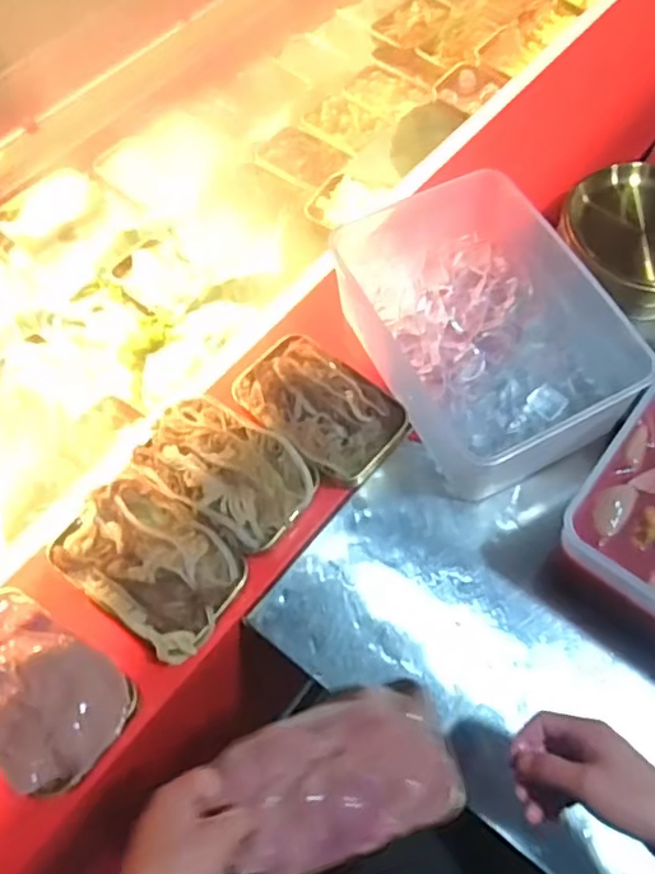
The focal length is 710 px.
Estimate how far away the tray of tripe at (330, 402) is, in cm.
75.1
